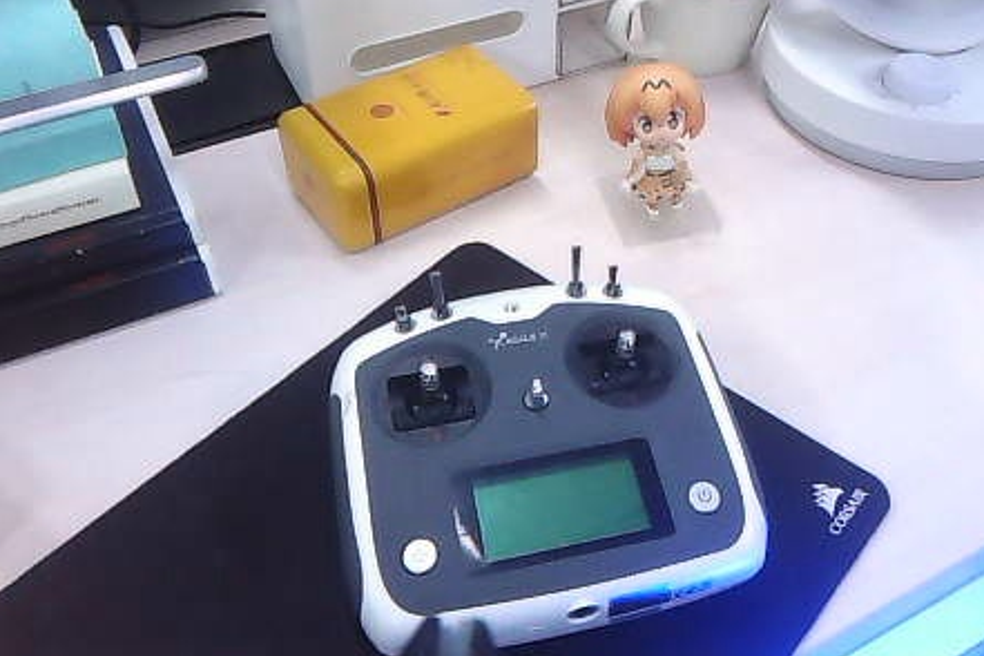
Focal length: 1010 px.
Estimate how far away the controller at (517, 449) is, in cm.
43.4
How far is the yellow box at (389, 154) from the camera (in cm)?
60.1
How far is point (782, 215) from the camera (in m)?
0.622
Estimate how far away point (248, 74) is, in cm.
72.5
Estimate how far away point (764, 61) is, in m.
0.694
